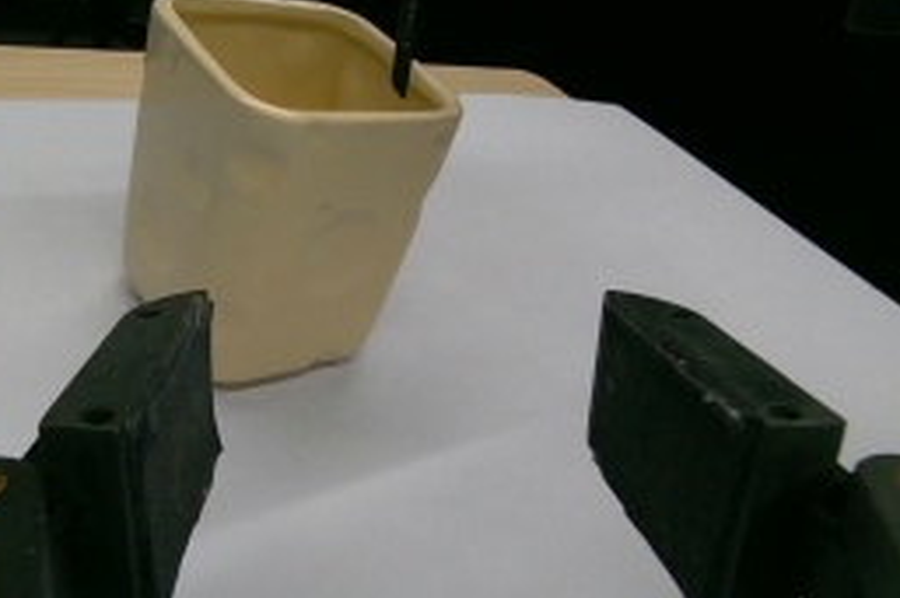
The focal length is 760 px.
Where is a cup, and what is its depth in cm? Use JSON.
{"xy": [288, 155], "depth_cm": 20.8}
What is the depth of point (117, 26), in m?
1.095
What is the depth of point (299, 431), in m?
0.270
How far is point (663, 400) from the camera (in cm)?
9.1
